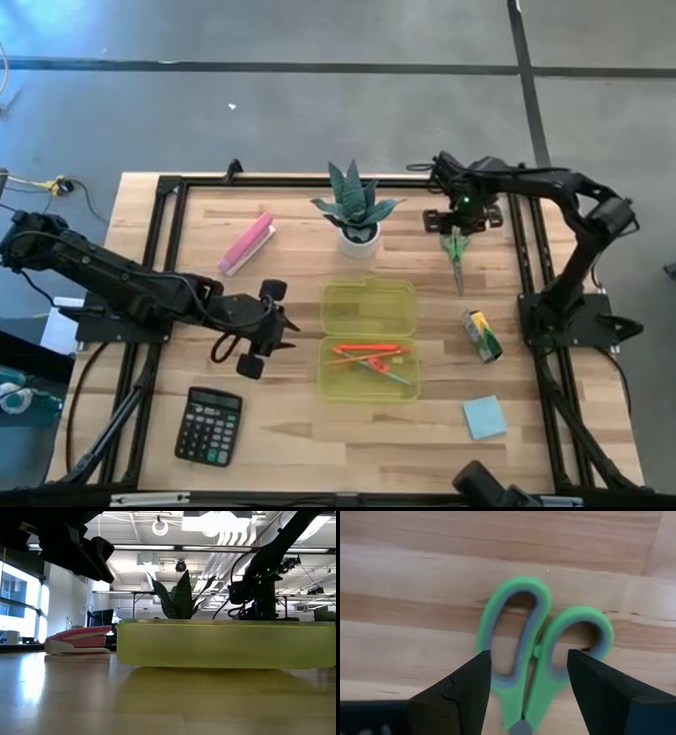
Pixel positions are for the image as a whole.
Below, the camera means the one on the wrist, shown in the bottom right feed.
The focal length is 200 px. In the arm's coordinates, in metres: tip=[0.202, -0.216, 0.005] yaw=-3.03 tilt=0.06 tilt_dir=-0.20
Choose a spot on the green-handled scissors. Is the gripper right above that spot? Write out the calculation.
Green-handled scissors: pixel (535, 644)
Going straight down, the gripper lands at: (532, 647)
Gap right in the image: about 0.001 m
Gap up in the image: about 0.002 m
Image right, in the arm's axes = (cos(yaw), sin(yaw)) = (cos(-3.03), sin(-3.03)) = (-0.994, -0.111)
Image up, in the arm's axes = (-sin(yaw), cos(yaw)) = (0.111, -0.994)
Move = gap right * image right + gap up * image up = 0.001 * (-0.994, -0.111) + 0.002 * (0.111, -0.994) = (-0.001, -0.002) m
Goal = tip + move = (0.202, -0.216) + (-0.001, -0.002) = (0.201, -0.218) m
Length of the move = sqrt((-0.001)^2 + (-0.002)^2) = 0.002 m
Lined up (within 0.02 m)? 0.002 < 0.02, so yes
